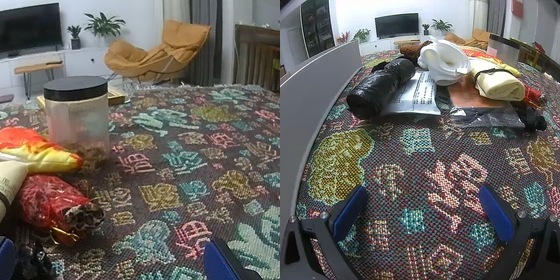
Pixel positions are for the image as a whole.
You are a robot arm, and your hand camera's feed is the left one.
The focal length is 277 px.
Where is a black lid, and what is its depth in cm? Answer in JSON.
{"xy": [76, 89], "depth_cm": 33.1}
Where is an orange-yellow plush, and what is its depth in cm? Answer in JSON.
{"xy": [30, 150], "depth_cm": 32.6}
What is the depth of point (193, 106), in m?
0.637
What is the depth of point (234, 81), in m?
2.491
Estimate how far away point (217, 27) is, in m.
2.399
